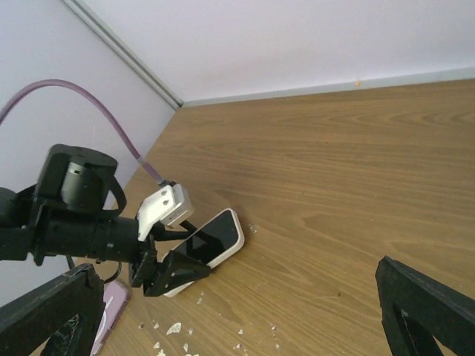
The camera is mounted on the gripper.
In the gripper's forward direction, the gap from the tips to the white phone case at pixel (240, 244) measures 0.241 meters.
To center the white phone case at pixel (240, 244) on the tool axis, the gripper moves 0.001 meters right and 0.180 meters down.
